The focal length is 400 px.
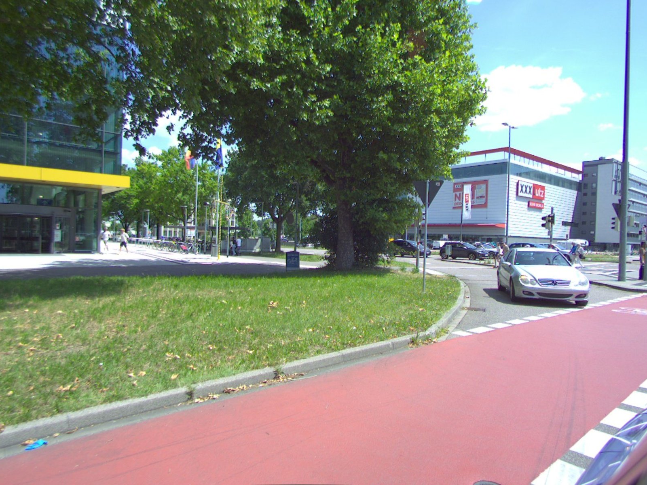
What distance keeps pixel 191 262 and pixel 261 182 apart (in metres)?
11.4

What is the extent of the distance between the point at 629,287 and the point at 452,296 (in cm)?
846

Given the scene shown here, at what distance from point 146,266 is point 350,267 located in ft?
36.3

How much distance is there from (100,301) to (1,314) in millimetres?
1430

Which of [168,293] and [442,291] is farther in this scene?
[442,291]

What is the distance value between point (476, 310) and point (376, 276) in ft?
15.7

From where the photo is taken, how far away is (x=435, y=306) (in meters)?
8.54

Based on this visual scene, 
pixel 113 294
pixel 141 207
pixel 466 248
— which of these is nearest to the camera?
pixel 113 294

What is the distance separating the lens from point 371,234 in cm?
1746

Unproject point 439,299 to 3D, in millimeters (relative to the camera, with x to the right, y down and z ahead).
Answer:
(2649, 1263, 9381)

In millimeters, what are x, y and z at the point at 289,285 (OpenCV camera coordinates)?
(-827, 1004, 9723)

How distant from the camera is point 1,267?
57.0 ft

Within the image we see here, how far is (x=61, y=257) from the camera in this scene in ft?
72.8

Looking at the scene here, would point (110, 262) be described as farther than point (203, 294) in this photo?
Yes

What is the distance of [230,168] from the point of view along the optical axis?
3507cm

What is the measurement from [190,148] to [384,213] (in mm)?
7113

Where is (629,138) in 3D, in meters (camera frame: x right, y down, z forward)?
(12.48, -4.12, 17.04)

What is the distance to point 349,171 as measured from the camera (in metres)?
15.8

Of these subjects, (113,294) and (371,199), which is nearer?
(113,294)

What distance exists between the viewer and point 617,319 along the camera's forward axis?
8.21 m

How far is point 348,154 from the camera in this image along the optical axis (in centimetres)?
1683

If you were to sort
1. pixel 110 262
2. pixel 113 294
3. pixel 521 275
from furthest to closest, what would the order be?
1. pixel 110 262
2. pixel 521 275
3. pixel 113 294

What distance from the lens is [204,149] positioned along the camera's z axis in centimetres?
1290
